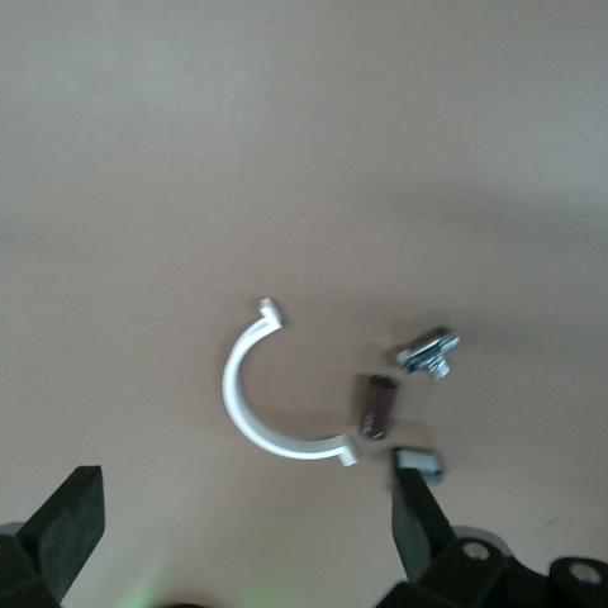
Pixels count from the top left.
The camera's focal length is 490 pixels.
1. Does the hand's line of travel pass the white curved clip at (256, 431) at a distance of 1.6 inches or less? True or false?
False.
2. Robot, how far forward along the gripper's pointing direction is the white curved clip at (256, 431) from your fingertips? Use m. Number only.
0.350
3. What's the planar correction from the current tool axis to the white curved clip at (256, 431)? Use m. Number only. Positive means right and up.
-0.014, -0.098
